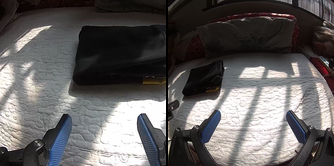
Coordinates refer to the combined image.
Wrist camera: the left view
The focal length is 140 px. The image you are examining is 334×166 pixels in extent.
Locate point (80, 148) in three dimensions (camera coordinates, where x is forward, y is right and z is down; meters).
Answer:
(0.206, -0.008, 0.109)

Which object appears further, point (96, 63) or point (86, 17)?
point (86, 17)

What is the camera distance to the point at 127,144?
0.633 ft

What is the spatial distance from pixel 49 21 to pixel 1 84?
29.9 centimetres

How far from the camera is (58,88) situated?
10.65 inches

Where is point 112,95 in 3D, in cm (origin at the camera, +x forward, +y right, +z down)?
(24.2, 5.4, 2.4)

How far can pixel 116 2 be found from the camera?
428 mm

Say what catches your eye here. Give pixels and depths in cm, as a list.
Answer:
- yellow tag [154,80]: 22.7 cm
- black fleece pants [124,55]: 23.3 cm
- white quilted bed [23,95]: 28.1 cm

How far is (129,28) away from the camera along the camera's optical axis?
25.8 centimetres

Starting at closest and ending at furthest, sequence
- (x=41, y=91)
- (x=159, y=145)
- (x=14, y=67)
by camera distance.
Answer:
(x=159, y=145) < (x=41, y=91) < (x=14, y=67)

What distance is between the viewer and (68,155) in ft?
0.67

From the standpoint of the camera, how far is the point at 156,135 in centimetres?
7.8

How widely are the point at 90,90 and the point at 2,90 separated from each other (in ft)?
0.74

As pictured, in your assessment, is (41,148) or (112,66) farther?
(112,66)

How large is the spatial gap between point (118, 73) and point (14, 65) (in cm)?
28.3

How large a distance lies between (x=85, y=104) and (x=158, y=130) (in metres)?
0.17

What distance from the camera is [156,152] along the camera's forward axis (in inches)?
2.53

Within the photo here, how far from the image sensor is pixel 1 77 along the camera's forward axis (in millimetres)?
330
